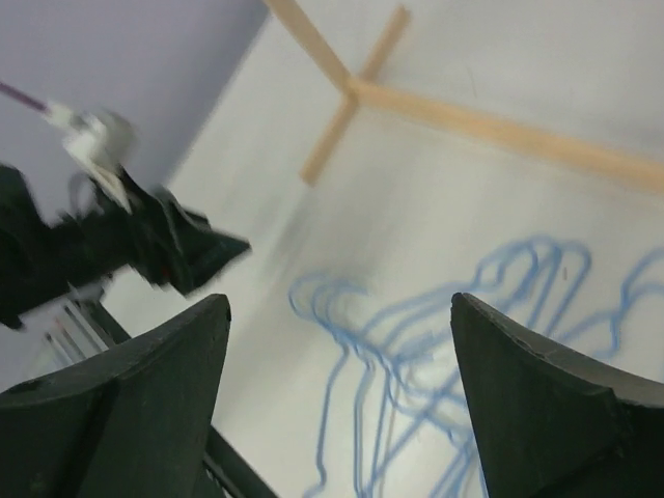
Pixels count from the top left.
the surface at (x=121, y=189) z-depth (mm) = 370
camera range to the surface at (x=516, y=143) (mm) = 490
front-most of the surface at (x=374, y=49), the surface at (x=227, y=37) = surface at (x=374, y=49)
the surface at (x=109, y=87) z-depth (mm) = 711
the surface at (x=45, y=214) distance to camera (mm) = 719
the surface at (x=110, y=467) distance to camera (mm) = 75
